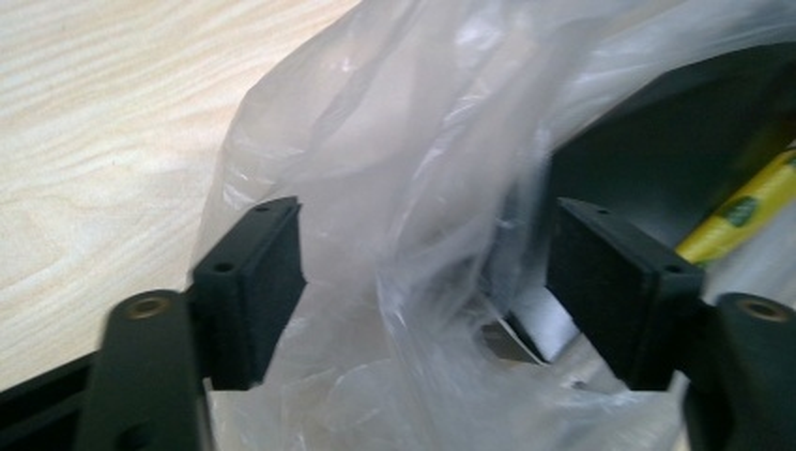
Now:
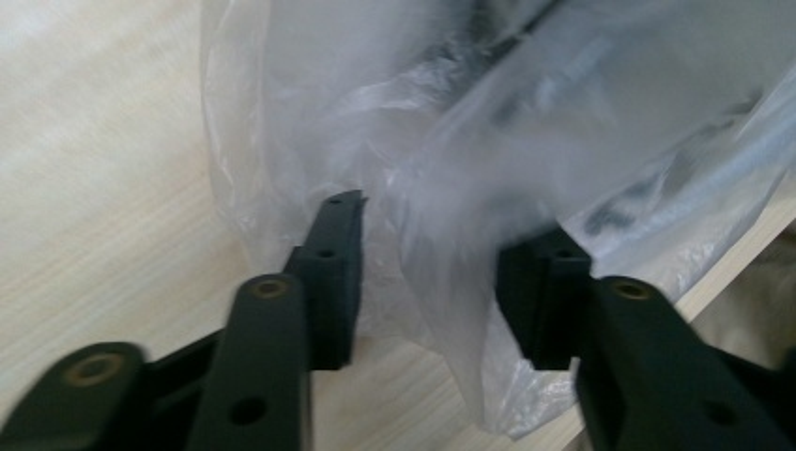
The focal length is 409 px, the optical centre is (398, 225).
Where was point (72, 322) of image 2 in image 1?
out of view
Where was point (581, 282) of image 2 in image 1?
on the gripper
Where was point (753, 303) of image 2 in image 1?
out of view
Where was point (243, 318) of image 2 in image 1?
on the gripper
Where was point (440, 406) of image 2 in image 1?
out of view
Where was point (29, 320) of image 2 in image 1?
out of view
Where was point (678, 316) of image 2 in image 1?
on the gripper
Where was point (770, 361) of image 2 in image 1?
out of view
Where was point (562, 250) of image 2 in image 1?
on the gripper
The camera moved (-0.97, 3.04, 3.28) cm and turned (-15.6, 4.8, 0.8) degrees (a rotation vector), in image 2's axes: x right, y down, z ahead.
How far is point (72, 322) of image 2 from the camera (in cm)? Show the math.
Match in image 1: out of view, so can't triangulate
Estimated depth: about 11.4 cm
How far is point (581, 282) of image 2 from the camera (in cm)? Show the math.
Match in image 1: it moves with the camera, so can't triangulate
Estimated depth: about 7.7 cm
